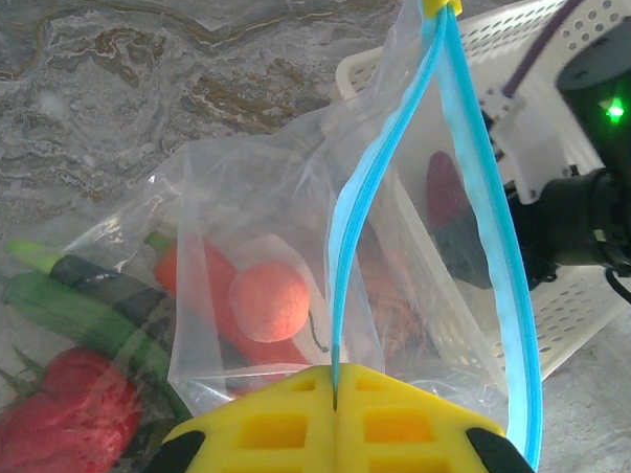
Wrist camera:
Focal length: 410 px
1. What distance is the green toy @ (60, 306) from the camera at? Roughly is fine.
25 centimetres.
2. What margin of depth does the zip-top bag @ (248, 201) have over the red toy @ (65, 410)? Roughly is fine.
11 centimetres.
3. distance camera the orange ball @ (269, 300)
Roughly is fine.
25 centimetres.
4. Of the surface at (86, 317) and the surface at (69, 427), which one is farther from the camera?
The surface at (86, 317).
